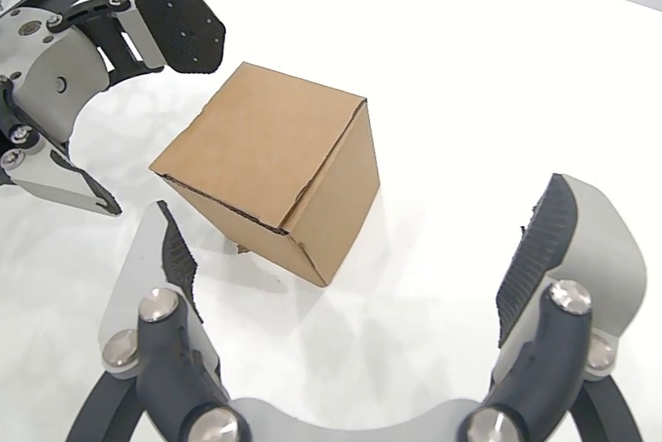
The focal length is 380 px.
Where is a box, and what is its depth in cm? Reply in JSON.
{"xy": [276, 160], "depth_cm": 17.6}
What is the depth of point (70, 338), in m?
0.23
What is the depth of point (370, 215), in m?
0.25
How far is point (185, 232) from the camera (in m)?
0.26
